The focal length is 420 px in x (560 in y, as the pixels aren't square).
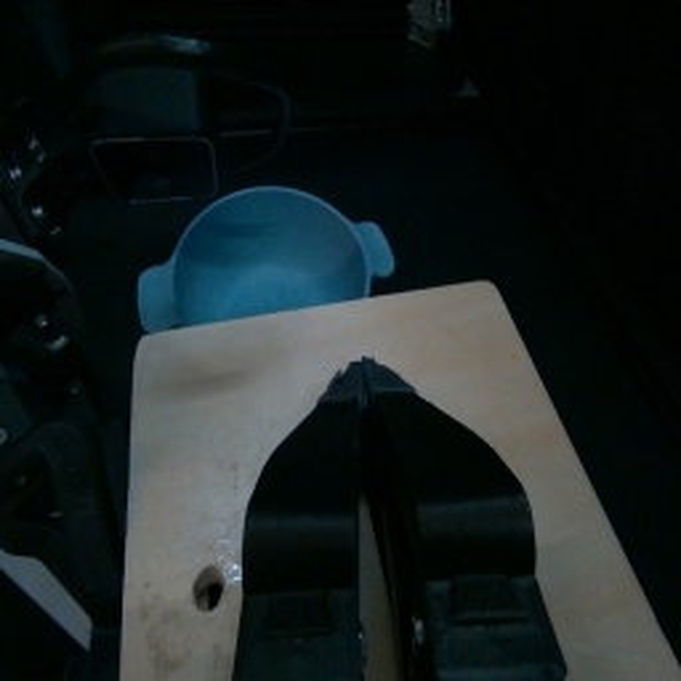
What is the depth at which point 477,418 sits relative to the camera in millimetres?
148

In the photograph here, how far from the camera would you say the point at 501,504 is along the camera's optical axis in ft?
0.24

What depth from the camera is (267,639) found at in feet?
0.22

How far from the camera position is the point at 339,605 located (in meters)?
0.07

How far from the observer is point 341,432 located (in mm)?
97

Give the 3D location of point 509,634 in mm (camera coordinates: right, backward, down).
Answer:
(28, -66, 35)

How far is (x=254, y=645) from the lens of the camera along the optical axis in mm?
67

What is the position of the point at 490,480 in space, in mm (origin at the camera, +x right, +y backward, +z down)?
(29, -78, 20)

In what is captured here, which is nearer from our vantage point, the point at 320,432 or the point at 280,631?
the point at 280,631

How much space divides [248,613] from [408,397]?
0.188ft

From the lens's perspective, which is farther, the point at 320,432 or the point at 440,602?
the point at 320,432

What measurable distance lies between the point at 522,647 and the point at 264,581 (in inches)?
1.68

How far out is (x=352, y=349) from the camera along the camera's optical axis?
0.16m

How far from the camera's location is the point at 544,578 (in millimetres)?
124
